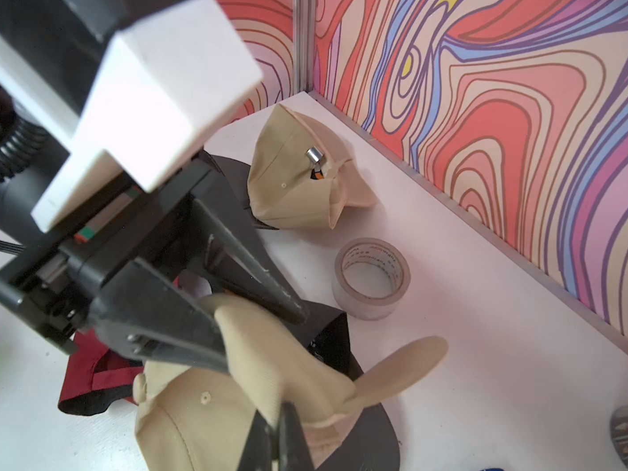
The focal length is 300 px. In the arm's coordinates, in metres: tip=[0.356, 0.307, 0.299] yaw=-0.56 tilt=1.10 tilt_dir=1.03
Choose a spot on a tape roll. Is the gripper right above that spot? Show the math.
Tape roll: pixel (371, 252)
Spot straight below the gripper: (285, 466)
Gap right in the picture ≈ 0.126 m
Gap up in the picture ≈ 0.244 m
Picture right, in the arm's axes = (cos(yaw), sin(yaw)) = (cos(-0.56), sin(-0.56)) = (0.847, -0.531)
Picture up, in the arm's axes = (-sin(yaw), cos(yaw)) = (0.531, 0.847)
Move = gap right * picture right + gap up * picture up = 0.126 * (0.847, -0.531) + 0.244 * (0.531, 0.847) = (0.236, 0.140) m
Target = tip + move = (0.356, 0.307) + (0.236, 0.140) = (0.592, 0.447) m
Distance to move = sqrt(0.236^2 + 0.140^2) = 0.274 m
Lined up (within 0.02 m)? 0.274 >= 0.02, so no
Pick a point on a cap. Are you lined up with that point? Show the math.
Cap: pixel (300, 190)
Spot straight below the gripper: (285, 466)
Gap right in the picture ≈ 0.022 m
Gap up in the picture ≈ 0.297 m
Picture right, in the arm's axes = (cos(yaw), sin(yaw)) = (cos(-0.56), sin(-0.56)) = (0.847, -0.531)
Picture up, in the arm's axes = (-sin(yaw), cos(yaw)) = (0.531, 0.847)
Move = gap right * picture right + gap up * picture up = 0.022 * (0.847, -0.531) + 0.297 * (0.531, 0.847) = (0.176, 0.240) m
Target = tip + move = (0.356, 0.307) + (0.176, 0.240) = (0.532, 0.547) m
Distance to move = sqrt(0.176^2 + 0.240^2) = 0.298 m
Lined up (within 0.02 m)? 0.298 >= 0.02, so no
